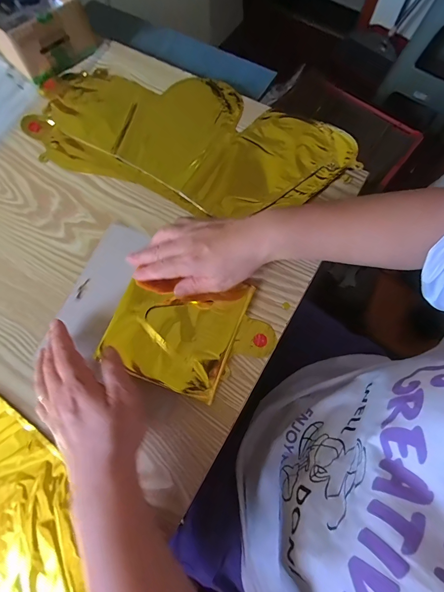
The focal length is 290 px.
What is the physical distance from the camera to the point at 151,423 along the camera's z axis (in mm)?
303

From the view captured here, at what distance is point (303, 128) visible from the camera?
42.7 cm

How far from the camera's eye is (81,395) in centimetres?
24.2

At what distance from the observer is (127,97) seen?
1.459 feet

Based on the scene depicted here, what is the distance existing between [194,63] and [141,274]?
0.471 meters

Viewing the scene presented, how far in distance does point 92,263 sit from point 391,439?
349mm

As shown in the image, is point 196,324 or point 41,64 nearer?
point 196,324

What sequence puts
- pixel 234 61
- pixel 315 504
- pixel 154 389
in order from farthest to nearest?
pixel 234 61 → pixel 154 389 → pixel 315 504

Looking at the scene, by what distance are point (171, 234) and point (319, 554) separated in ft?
1.008

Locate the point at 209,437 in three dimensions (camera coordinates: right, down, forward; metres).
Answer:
(-0.013, 0.145, 0.298)

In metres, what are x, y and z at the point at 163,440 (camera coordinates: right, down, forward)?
(-0.060, 0.149, 0.300)

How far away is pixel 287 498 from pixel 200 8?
157.6cm

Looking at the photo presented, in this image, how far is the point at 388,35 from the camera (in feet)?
5.226

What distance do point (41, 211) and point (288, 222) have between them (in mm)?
329

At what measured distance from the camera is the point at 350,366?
0.416 meters

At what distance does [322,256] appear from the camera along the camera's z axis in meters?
0.313

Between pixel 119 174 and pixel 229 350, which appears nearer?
pixel 229 350

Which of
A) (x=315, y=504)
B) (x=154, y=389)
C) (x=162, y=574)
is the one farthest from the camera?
(x=154, y=389)

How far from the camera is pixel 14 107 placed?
1.518ft

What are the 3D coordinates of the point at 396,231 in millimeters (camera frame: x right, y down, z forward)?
(170, -63, 284)

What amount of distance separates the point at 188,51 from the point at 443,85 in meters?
1.563

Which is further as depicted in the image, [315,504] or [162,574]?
[315,504]

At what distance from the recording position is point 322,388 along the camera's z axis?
386 millimetres
